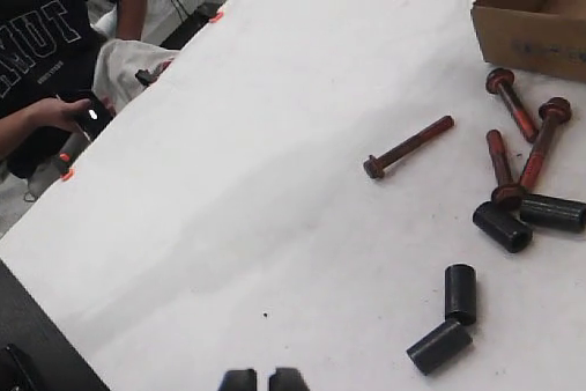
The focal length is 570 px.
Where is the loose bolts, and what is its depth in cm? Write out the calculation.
Location: (410, 146)
Endpoints: (366, 173), (447, 115)
Apparent size = sqrt((447 - 366)^2 + (173 - 115)^2) = 100 px
Physical size: about 7.3 cm
Distance from the camera = focal length * physical size / apparent size = 570 * 7.3 / 100 = 41.6 cm
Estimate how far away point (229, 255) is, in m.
0.476
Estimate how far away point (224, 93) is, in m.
0.640
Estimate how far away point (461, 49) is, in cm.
47.4
